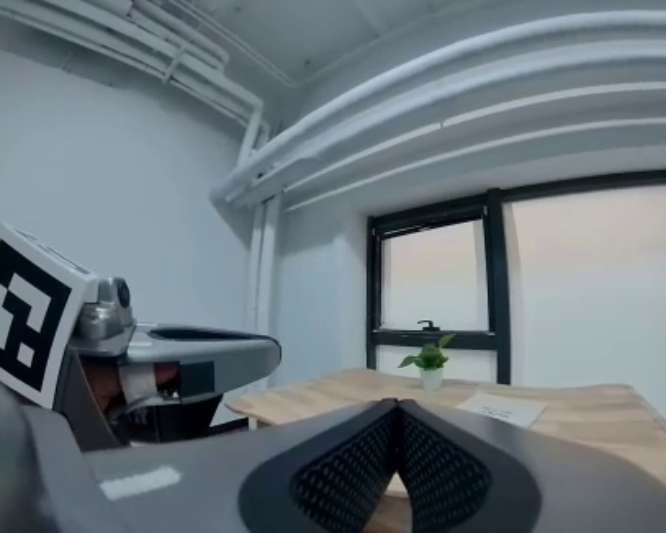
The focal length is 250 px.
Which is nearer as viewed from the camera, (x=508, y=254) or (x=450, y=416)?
(x=450, y=416)

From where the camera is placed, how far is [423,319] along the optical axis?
145.8 cm

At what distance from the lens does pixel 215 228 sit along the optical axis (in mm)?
2022

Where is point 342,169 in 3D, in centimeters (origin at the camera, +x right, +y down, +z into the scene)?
(4.6, -63.3, 159.0)

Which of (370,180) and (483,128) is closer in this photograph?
(483,128)

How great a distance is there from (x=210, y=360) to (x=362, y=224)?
1.67 meters

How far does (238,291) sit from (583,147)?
2.43 m

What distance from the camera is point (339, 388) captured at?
3.278 ft

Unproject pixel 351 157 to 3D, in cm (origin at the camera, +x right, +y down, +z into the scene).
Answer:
(9.1, -68.0, 150.7)

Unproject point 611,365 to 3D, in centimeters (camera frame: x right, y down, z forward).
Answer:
(130.7, 47.6, 64.9)

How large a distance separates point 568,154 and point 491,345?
3.422ft

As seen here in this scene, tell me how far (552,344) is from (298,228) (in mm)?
1886

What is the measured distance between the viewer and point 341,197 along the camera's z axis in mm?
1701

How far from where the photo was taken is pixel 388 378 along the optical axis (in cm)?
109.8

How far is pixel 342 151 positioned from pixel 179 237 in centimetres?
134.0

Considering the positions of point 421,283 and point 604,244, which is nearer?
point 604,244

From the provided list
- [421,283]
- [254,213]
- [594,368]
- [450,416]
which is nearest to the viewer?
[450,416]

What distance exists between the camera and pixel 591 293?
787mm

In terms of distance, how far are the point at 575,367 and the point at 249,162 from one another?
221.8 cm

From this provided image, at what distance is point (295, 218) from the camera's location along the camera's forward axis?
2.05m

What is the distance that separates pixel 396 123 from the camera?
107.5cm

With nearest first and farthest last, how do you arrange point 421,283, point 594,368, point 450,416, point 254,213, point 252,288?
point 450,416, point 594,368, point 421,283, point 252,288, point 254,213

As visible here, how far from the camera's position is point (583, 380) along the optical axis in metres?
0.74
